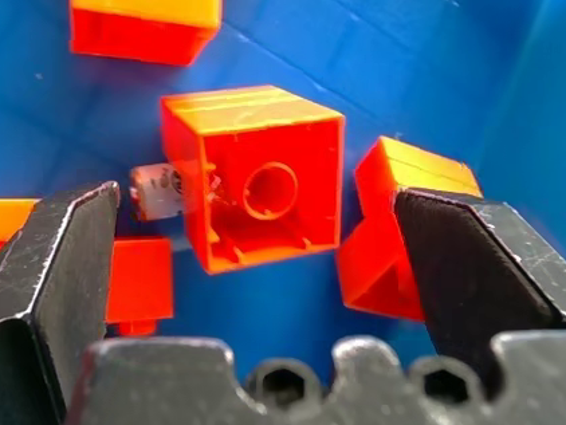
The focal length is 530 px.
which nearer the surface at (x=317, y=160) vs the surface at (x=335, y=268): the surface at (x=317, y=160)
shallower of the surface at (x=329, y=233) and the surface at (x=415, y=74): the surface at (x=329, y=233)
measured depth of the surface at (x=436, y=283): 9.5 centimeters
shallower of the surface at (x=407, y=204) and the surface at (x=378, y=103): the surface at (x=407, y=204)
